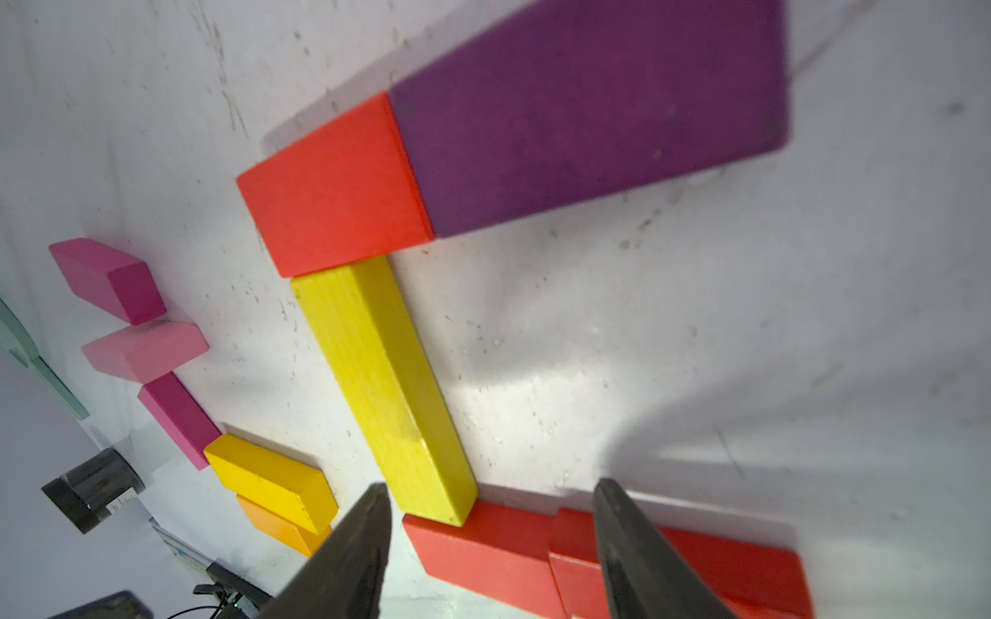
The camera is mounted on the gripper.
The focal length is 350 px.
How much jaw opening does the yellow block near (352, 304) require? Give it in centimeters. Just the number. 3.0
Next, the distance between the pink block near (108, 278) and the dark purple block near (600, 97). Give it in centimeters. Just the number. 22.6
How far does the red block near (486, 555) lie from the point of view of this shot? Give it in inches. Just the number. 4.6
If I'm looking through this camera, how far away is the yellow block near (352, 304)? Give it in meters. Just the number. 0.095
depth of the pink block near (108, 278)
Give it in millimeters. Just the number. 163
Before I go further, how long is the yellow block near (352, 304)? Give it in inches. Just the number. 3.5
